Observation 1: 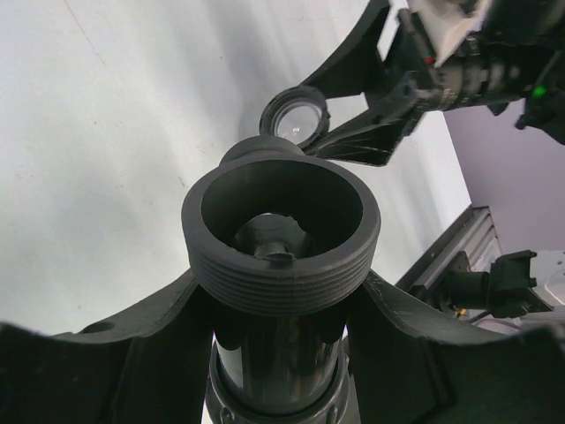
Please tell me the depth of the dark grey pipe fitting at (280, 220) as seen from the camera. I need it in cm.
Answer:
approximately 12.5 centimeters
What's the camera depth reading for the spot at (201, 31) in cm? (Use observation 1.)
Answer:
approximately 34.7 centimeters
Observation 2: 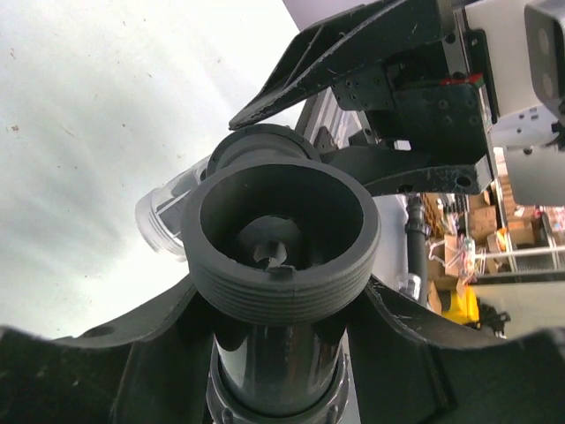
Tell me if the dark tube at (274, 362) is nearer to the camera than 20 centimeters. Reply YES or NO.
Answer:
YES
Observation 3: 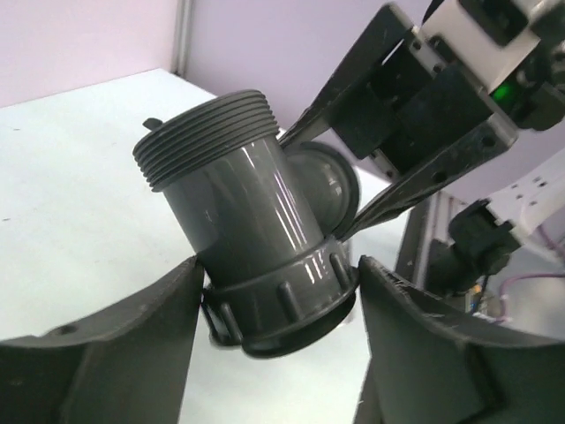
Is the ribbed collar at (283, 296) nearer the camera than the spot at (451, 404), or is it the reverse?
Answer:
the spot at (451, 404)
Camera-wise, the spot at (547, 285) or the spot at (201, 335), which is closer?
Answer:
the spot at (201, 335)
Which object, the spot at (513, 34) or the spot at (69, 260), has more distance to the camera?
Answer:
the spot at (69, 260)
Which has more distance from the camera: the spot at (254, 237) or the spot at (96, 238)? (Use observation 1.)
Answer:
the spot at (96, 238)
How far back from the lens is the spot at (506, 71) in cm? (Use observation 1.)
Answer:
approximately 28.1 centimeters
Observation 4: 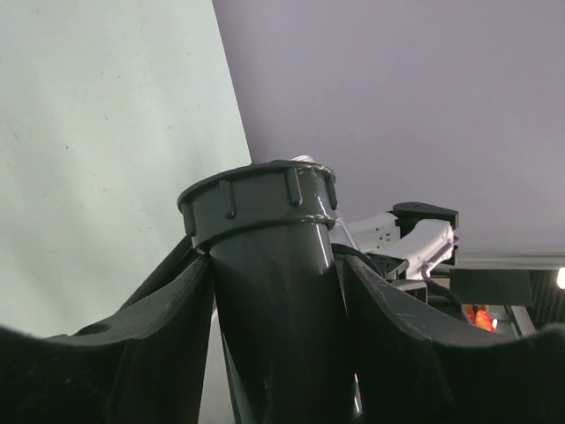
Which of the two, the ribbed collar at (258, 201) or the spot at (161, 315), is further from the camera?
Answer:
the ribbed collar at (258, 201)
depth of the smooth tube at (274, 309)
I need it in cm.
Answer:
approximately 11.9 centimeters
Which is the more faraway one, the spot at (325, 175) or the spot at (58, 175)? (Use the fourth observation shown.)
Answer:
the spot at (58, 175)
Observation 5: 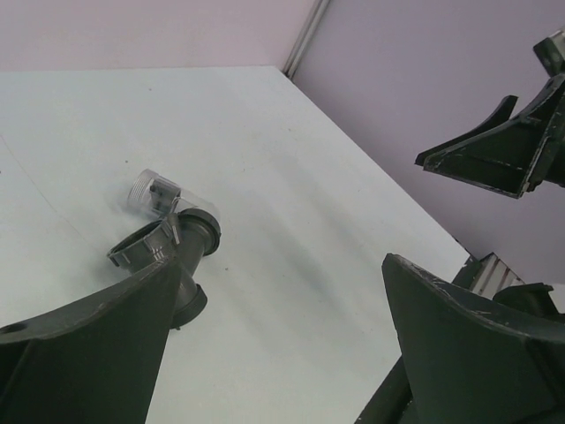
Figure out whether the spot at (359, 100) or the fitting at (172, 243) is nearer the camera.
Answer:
the fitting at (172, 243)
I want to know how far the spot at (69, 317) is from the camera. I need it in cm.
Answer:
approximately 8.4 centimeters
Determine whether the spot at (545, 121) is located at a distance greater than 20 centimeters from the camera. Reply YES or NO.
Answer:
YES
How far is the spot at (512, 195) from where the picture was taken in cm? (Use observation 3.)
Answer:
approximately 46.4 centimeters
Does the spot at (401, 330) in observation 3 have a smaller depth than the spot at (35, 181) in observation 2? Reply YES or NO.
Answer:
YES
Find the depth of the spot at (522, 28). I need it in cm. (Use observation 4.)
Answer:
approximately 62.4 centimeters
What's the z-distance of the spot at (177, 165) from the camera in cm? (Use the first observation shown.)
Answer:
approximately 30.6 centimeters
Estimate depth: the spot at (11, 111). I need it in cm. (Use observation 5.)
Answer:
approximately 45.9 centimeters
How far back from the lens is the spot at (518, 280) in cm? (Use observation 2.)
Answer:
approximately 356.7 centimeters
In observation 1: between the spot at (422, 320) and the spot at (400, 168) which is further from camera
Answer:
the spot at (400, 168)
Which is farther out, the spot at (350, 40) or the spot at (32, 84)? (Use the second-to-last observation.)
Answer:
the spot at (350, 40)
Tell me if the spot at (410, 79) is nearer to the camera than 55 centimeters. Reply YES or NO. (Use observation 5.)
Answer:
NO
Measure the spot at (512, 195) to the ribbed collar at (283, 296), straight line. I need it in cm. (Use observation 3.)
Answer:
approximately 46.3 centimeters
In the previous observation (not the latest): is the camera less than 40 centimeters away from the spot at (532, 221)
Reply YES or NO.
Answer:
NO
